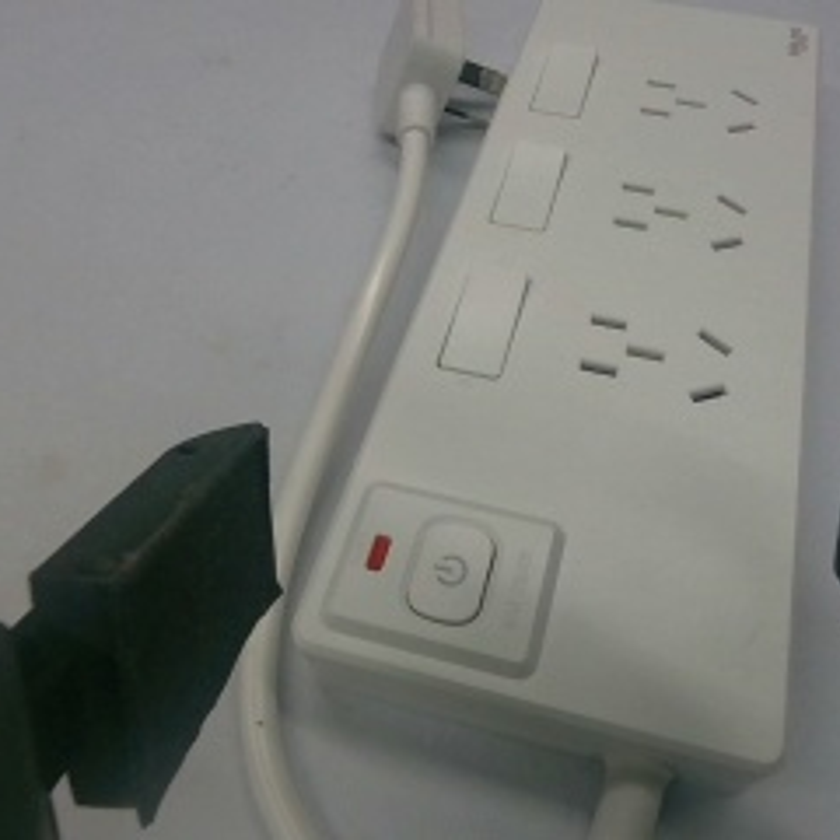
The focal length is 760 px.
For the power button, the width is 1.3 cm.
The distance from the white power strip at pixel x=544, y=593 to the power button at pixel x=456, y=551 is 1.7 cm.
